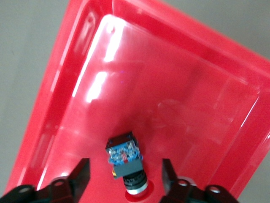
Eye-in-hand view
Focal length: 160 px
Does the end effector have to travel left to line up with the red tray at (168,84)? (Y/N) N
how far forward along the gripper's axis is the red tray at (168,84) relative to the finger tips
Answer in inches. About 1.5 inches along the axis.
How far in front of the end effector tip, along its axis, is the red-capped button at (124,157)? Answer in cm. Roughly 1.5 centimeters ahead of the tips.
